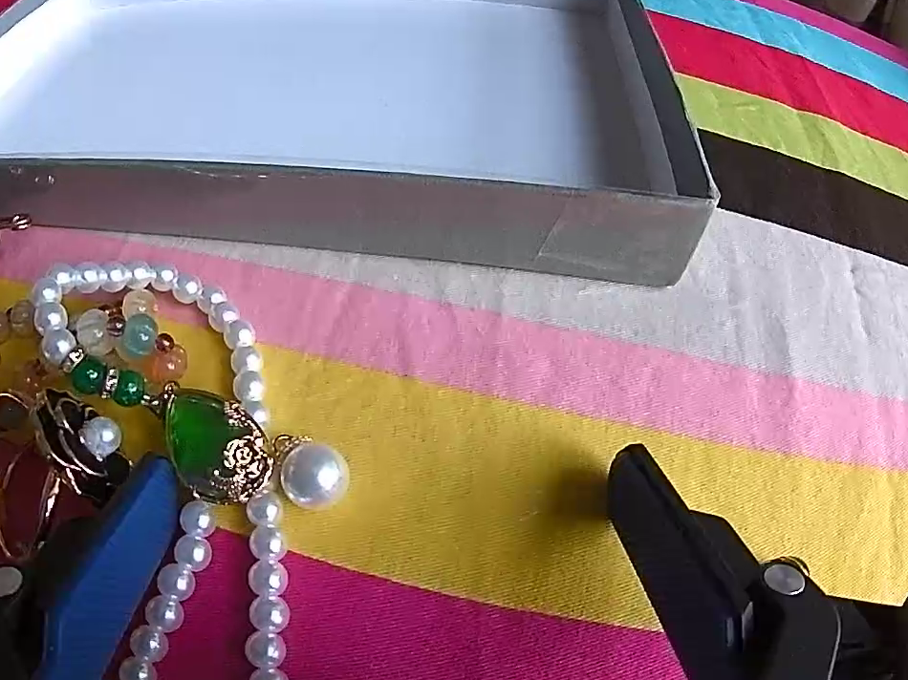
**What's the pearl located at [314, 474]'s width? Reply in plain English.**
A gripper closing on the pearl located at [314, 474] needs an opening of about 1.3 cm.

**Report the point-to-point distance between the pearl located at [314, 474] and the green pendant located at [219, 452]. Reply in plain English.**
The estimated distance from the green pendant located at [219, 452] to the pearl located at [314, 474] is 2.0 cm.

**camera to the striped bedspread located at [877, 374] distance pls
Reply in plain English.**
From the viewpoint of this photo, the striped bedspread located at [877, 374] is 13.0 cm away.

